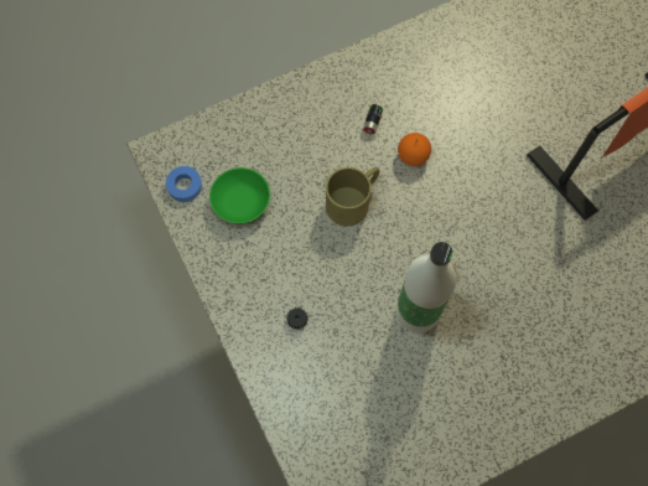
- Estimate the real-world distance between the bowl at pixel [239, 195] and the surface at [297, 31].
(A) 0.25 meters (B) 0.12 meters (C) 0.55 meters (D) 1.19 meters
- (D) 1.19 meters
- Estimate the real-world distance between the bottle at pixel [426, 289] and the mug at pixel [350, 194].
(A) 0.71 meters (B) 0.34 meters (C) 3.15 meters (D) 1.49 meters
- (B) 0.34 meters
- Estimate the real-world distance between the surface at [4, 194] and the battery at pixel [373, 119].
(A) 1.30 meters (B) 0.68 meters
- (A) 1.30 meters
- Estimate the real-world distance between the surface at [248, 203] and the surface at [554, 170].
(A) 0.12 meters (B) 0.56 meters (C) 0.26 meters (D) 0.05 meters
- (B) 0.56 meters
